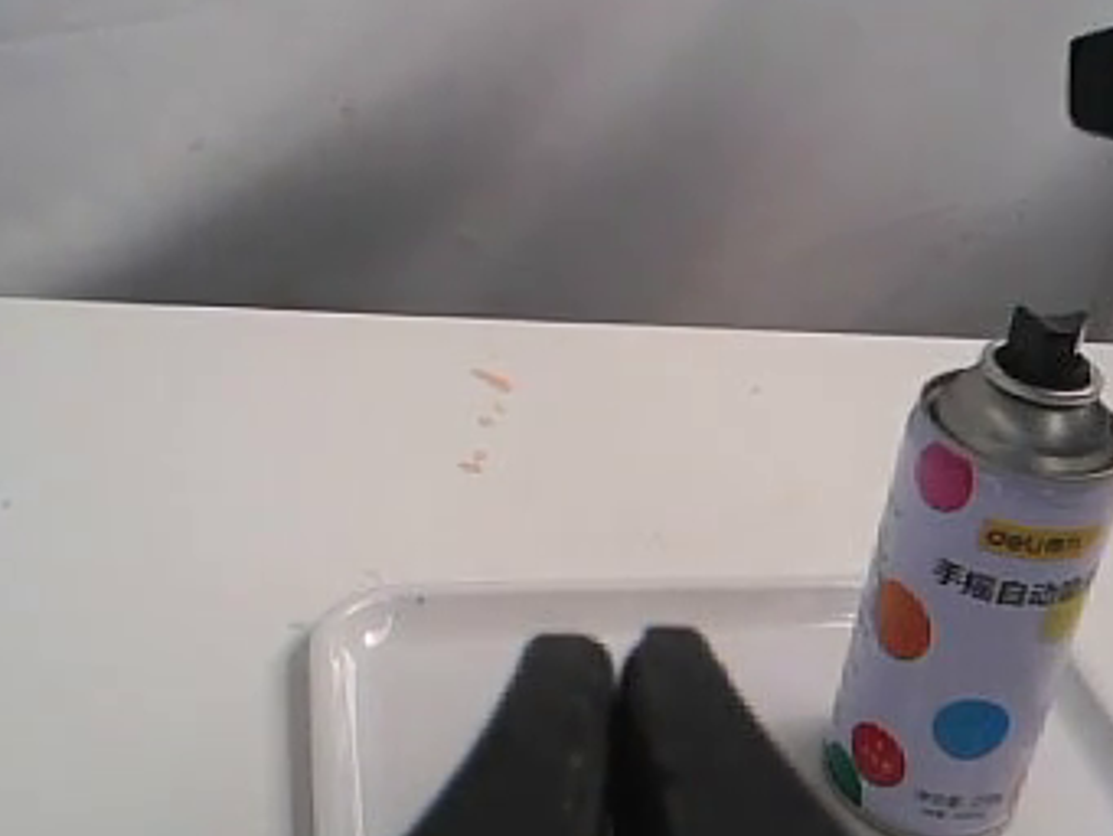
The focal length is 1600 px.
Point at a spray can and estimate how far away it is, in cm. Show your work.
Pixel: (1010, 484)
Opposite edges: (875, 545), (1083, 601)
Size in the image = √((1083 − 875)² + (601 − 545)²) = 215 px
Real size ≈ 5.9 cm
Distance = focal length × real size / size in the image = 1600 × 5.9 / 215 = 43.9 cm
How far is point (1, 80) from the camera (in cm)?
79.2
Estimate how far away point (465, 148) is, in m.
0.841
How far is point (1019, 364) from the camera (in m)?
0.435
